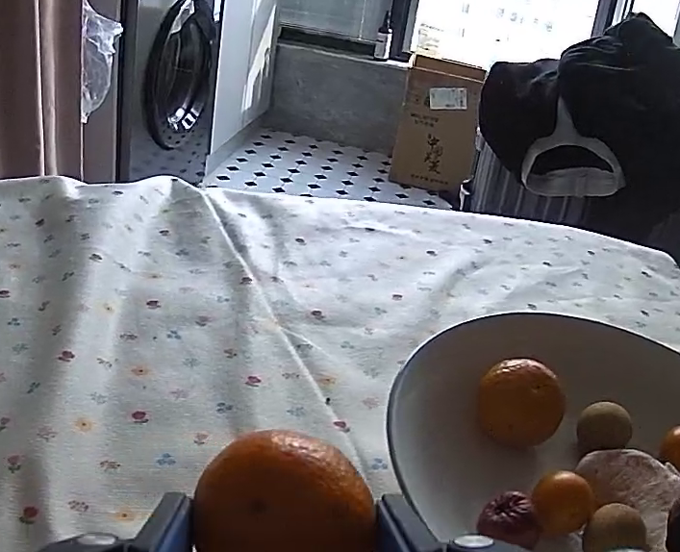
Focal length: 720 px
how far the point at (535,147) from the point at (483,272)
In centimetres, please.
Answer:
80.6
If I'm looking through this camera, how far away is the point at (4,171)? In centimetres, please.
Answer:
113.9
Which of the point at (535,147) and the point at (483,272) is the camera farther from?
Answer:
point at (535,147)
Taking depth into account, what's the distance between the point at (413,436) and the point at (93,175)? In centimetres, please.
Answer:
144.6
